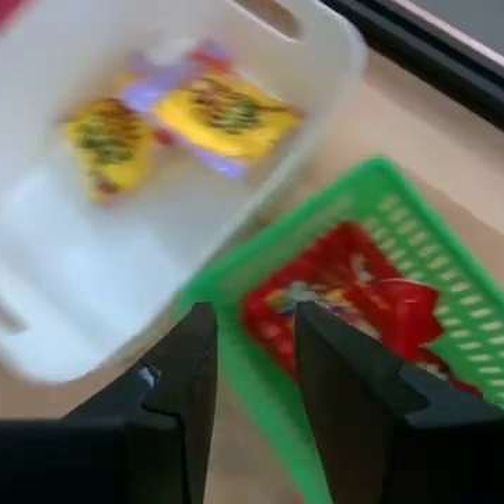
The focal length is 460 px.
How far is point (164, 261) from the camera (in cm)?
25.3
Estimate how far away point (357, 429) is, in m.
0.071
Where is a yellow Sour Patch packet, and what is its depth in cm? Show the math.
Location: (108, 133)
Edge pixels: (96, 102), (132, 186)
Span in the image = √((132 − 96)² + (186 − 102)²) = 91 px
Real span ≈ 5.0 cm
Distance = focal length × real span / span in the image = 460 × 5.0 / 91 = 25.3 cm
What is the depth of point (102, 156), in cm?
25.5
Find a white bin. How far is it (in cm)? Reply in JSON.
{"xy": [59, 270], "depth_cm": 25.6}
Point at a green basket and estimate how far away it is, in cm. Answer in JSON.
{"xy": [492, 345], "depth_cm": 20.6}
